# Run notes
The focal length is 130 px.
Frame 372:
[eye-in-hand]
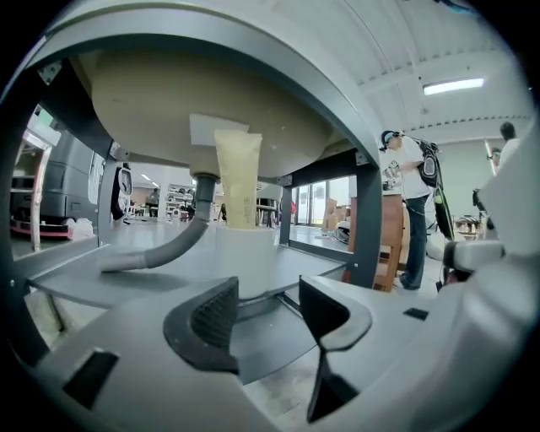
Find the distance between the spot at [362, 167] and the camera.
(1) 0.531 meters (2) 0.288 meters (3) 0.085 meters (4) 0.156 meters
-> 2
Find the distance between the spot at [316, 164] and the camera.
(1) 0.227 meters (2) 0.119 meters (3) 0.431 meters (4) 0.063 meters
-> 3
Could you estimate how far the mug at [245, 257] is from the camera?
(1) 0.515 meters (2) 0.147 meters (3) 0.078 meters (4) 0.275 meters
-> 2
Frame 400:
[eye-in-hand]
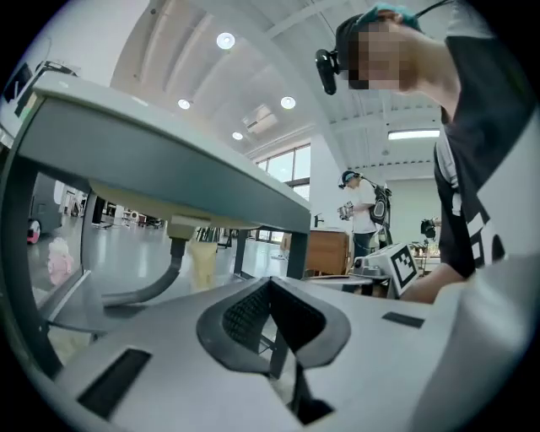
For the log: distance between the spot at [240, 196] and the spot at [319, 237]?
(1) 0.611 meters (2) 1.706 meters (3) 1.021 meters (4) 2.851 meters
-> 3
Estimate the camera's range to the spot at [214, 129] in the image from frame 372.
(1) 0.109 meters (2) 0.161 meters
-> 2
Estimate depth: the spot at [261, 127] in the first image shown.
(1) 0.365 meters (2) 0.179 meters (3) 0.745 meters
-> 2
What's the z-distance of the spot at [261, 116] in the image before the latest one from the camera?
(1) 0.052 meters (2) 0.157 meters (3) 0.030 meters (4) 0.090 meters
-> 2
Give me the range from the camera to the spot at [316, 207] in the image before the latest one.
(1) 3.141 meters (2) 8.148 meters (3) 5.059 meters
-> 3
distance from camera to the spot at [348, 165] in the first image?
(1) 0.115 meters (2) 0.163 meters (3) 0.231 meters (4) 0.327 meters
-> 4
